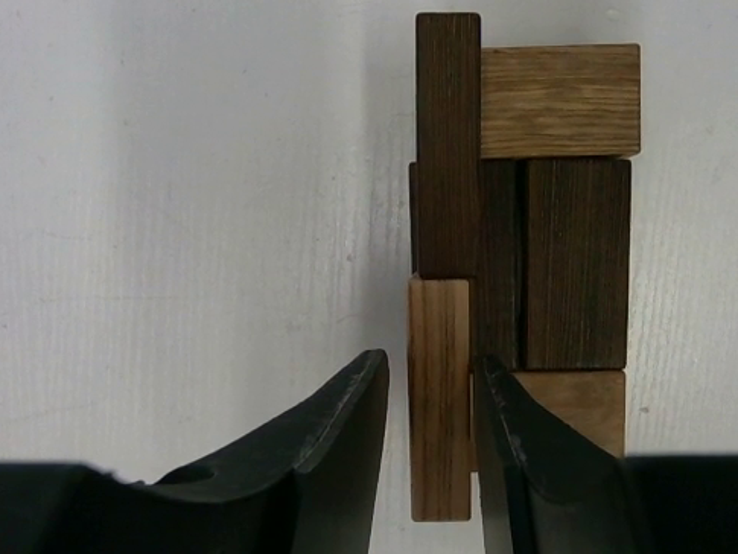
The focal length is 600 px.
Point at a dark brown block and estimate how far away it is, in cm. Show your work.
Position in the image: (577, 213)
Endpoints: (576, 369), (579, 161)
Size in pixels = √((579 - 576)² + (369 - 161)²) = 208 px
Actual size ≈ 5.8 cm
Distance from the camera = focal length × actual size / size in pixels = 600 × 5.8 / 208 = 16.7 cm
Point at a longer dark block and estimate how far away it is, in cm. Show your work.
Position in the image: (449, 37)
Endpoints: (448, 14), (448, 277)
Size in pixels = 277 - 14 = 263 px
Actual size ≈ 5.8 cm
Distance from the camera = focal length × actual size / size in pixels = 600 × 5.8 / 263 = 13.2 cm
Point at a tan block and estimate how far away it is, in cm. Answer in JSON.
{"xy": [585, 399], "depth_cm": 17.0}
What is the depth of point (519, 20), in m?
0.19
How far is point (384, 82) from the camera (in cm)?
18.8
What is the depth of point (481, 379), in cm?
12.5
